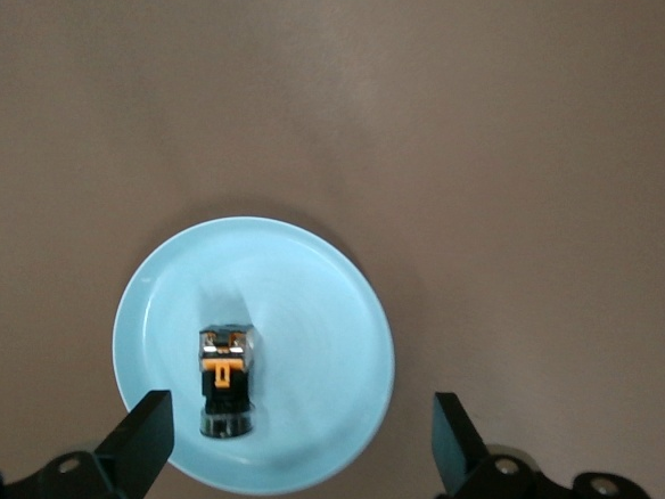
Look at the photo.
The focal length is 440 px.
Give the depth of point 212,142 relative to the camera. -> 29.2 centimetres.
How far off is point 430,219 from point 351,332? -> 9.0 centimetres.
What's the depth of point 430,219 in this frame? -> 28.5 centimetres.
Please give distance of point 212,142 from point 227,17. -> 8.0 centimetres.
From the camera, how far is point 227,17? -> 28.1 centimetres.
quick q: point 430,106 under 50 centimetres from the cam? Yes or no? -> Yes.
